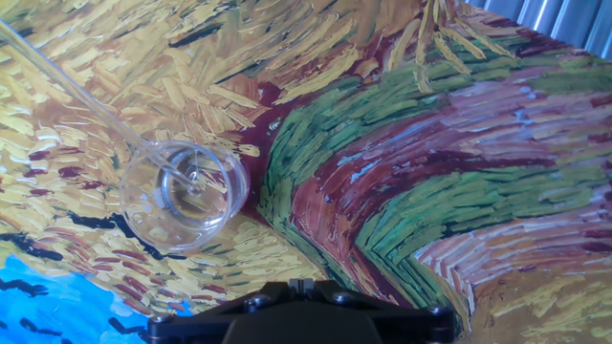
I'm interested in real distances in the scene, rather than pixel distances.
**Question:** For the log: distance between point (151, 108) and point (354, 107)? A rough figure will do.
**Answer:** It comes to 222 mm.

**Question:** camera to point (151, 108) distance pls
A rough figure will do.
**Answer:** Roughly 474 mm from the viewpoint.

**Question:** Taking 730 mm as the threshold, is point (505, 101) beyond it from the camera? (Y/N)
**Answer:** N

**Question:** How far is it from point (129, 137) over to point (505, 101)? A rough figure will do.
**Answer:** approx 409 mm

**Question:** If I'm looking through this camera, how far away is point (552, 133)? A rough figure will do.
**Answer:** Point (552, 133) sits about 468 mm away.

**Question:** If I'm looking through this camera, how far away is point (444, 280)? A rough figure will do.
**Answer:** Estimated at 477 mm.

